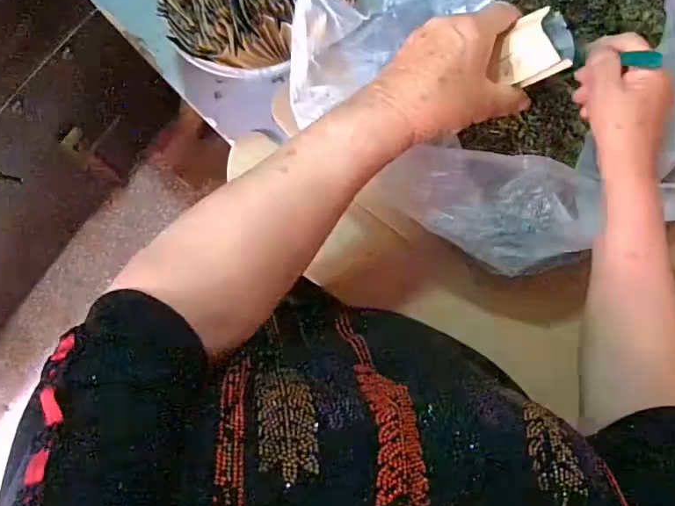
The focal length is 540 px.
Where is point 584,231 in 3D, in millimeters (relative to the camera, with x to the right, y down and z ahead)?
(191, -14, 389)

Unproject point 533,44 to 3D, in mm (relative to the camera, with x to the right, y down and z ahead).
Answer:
(125, -136, 316)

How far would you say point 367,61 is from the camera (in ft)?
1.346

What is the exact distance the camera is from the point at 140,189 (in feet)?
2.973

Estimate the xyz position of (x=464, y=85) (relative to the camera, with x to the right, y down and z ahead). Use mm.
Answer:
(76, -102, 310)

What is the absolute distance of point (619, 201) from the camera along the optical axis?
1.131ft

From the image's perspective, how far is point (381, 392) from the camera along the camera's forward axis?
0.883 ft

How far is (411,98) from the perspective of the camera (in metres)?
0.301

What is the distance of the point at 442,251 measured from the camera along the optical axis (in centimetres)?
45.7

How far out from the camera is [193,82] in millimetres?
469

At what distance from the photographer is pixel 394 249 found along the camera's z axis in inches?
18.11

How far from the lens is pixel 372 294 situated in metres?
0.476
